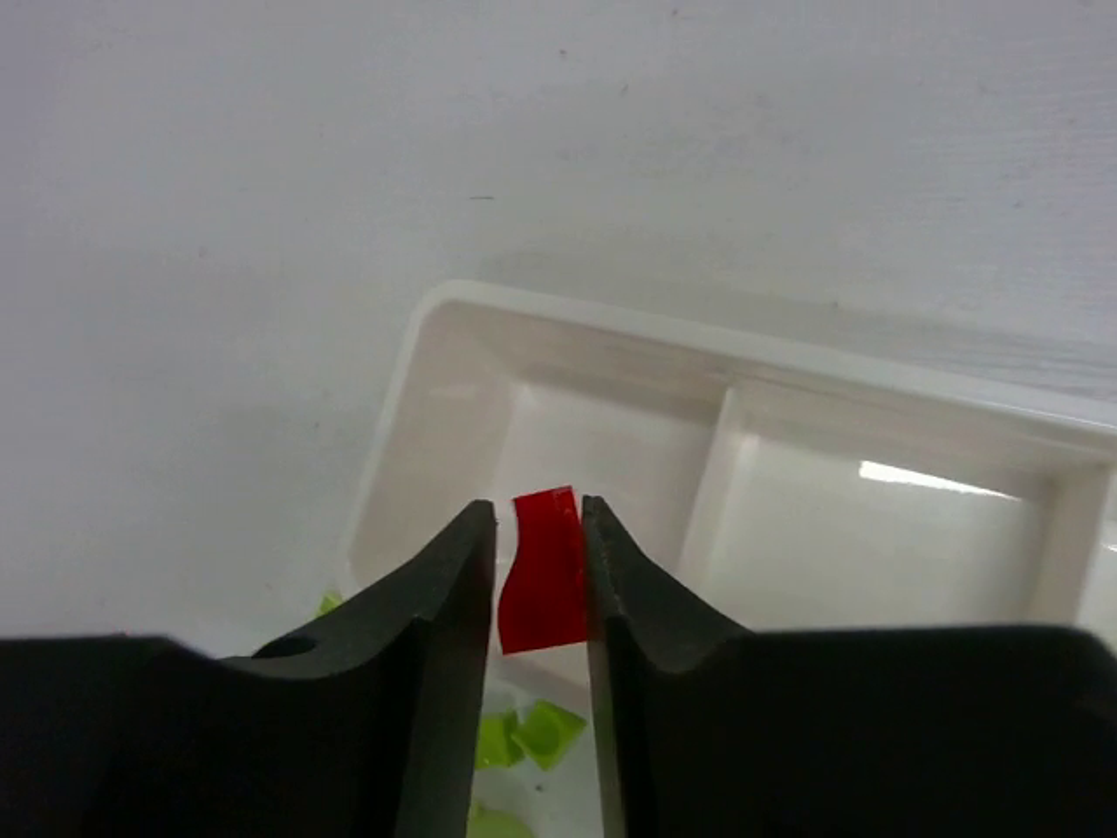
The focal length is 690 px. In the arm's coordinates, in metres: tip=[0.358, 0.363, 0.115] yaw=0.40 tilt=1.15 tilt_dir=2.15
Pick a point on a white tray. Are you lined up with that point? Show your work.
White tray: pixel (815, 487)
Spot straight below the gripper: (537, 513)
Error right in the picture ≈ 0.054 m
Error up in the picture ≈ 0.013 m
Picture right, in the arm's axes = (cos(yaw), sin(yaw)) = (cos(0.40), sin(0.40)) = (0.921, 0.389)
Picture up, in the arm's axes = (-sin(yaw), cos(yaw)) = (-0.389, 0.921)
Move = error right × picture right + error up × picture up = 0.054 × (0.921, 0.389) + 0.013 × (-0.389, 0.921) = (0.045, 0.033) m
Goal = tip + move = (0.358, 0.363) + (0.045, 0.033) = (0.403, 0.396) m
Distance to move = √(0.045² + 0.033²) = 0.056 m
Lined up (within 0.02 m)? 0.056 ≥ 0.02, so no
